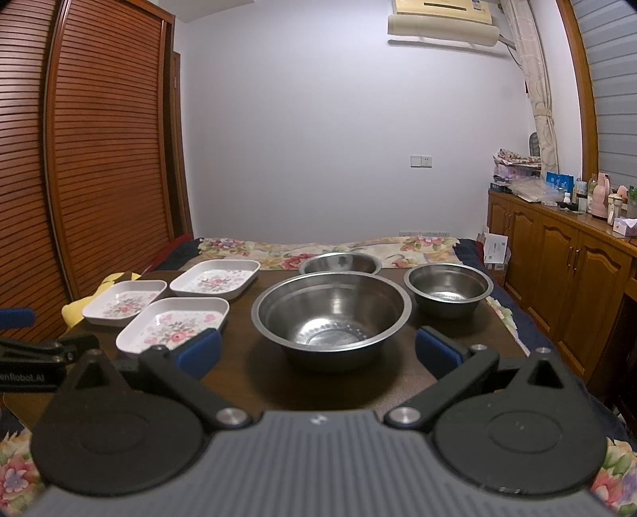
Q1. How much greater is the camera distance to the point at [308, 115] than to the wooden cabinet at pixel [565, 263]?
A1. 96 cm

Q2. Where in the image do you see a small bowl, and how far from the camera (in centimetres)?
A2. [448, 288], 43 cm

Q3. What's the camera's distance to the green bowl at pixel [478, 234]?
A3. I can't see the green bowl here.

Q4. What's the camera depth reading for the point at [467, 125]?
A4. 189 cm

